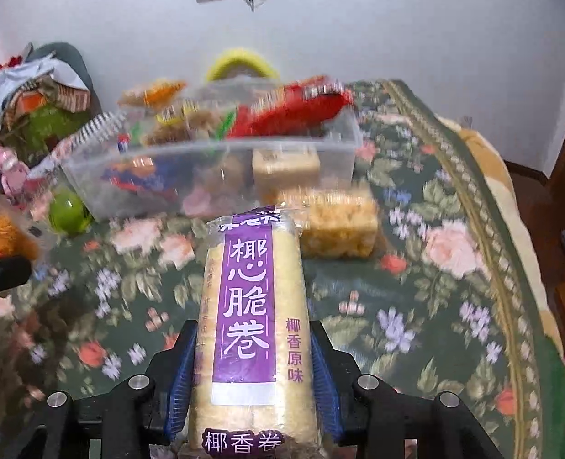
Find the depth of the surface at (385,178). 26.5 cm
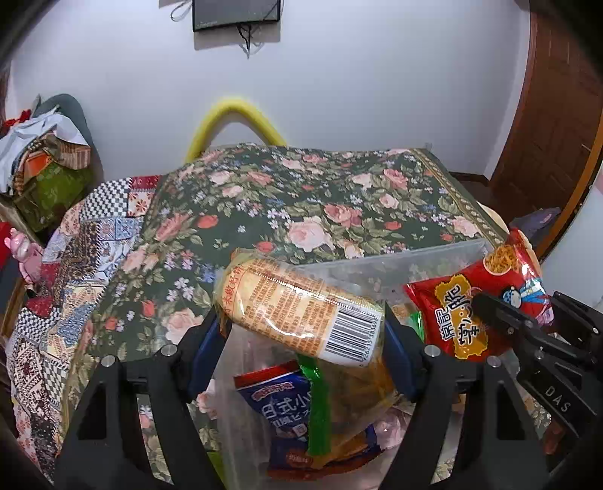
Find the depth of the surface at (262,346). 18.4 cm
